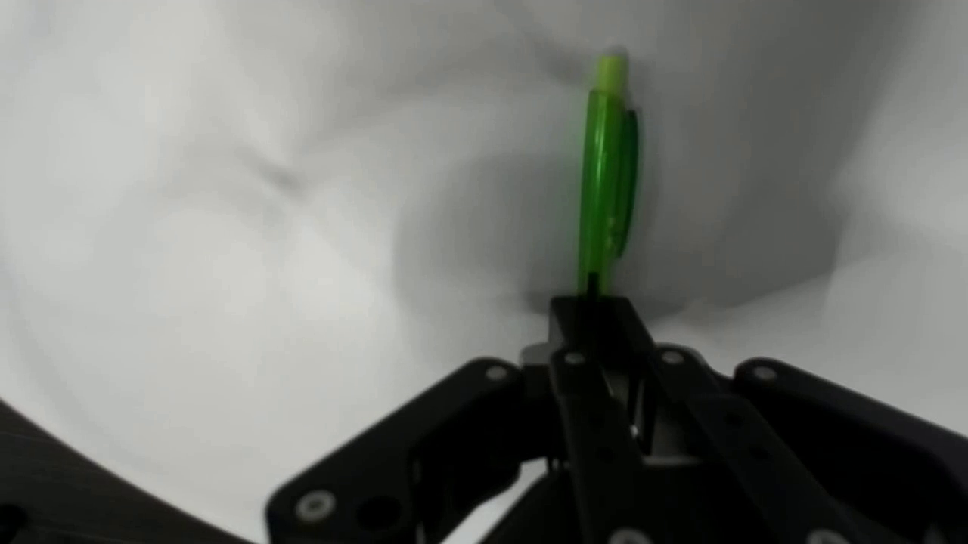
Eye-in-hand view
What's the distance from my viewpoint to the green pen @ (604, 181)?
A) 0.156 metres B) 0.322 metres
A)
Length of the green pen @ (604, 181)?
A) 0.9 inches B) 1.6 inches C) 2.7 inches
C)
